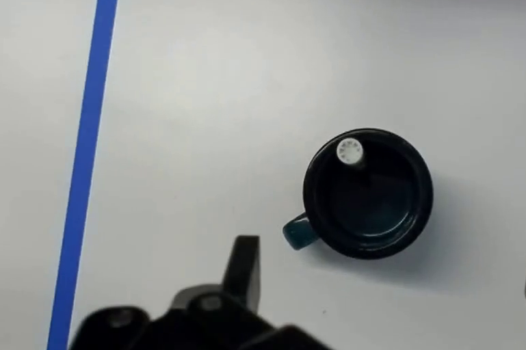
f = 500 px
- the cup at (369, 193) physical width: 4.0 inches
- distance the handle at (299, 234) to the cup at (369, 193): 3.7 inches
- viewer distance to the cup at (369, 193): 18.6 inches
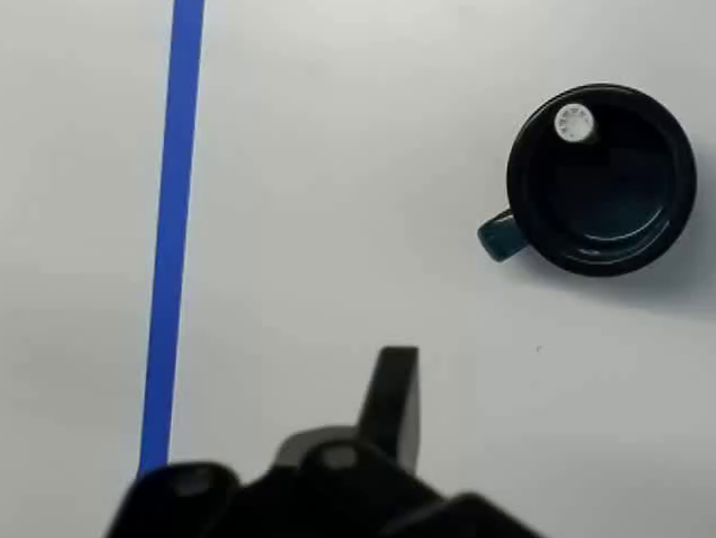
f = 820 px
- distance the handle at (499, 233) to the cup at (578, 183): 3.1 inches
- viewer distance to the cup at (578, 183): 20.5 inches
